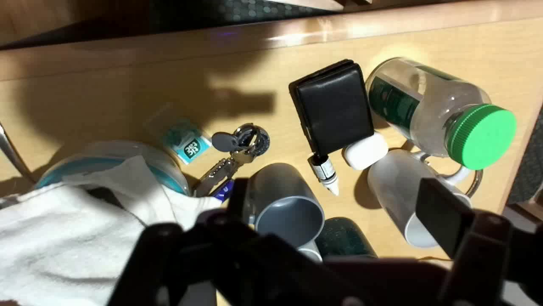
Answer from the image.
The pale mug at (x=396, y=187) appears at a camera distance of 40.8 centimeters.
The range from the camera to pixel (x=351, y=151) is 44.1 centimeters.
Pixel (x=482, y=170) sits 52.9 centimeters from the camera.
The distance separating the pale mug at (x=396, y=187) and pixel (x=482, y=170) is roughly 22.9 centimeters.
